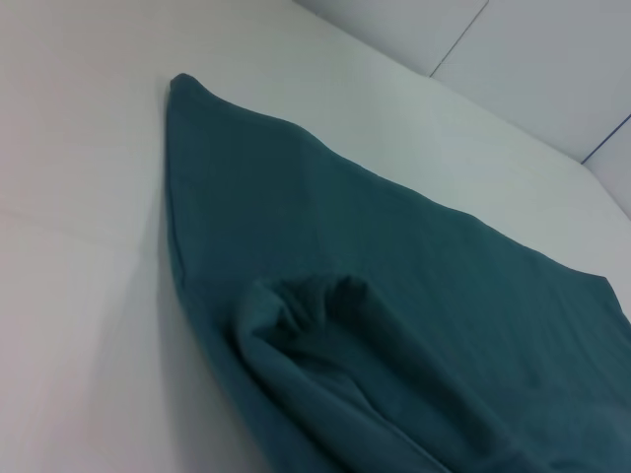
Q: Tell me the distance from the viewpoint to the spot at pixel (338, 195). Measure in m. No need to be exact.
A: 0.48 meters
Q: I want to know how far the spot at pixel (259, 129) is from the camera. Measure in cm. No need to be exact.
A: 47 centimeters
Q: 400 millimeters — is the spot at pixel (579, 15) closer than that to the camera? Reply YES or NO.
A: NO
